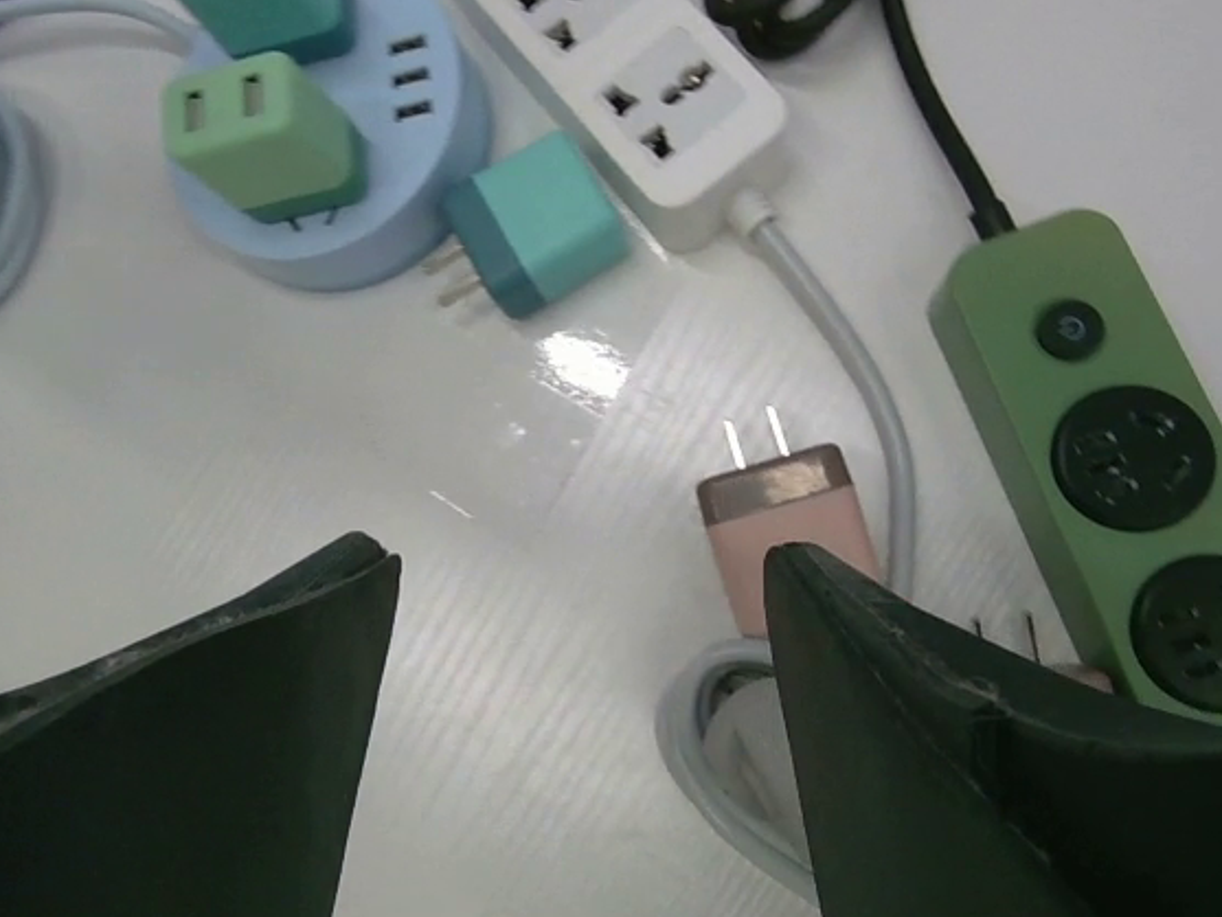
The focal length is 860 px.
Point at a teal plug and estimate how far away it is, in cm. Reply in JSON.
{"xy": [536, 224], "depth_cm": 25.7}
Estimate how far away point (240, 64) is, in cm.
23.1
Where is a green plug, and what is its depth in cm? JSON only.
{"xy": [253, 126], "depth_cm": 22.6}
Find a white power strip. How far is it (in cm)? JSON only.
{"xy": [676, 117], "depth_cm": 24.9}
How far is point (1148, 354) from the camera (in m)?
0.213
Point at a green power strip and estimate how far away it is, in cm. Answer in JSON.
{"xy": [1170, 571], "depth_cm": 20.3}
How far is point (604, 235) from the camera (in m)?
0.257
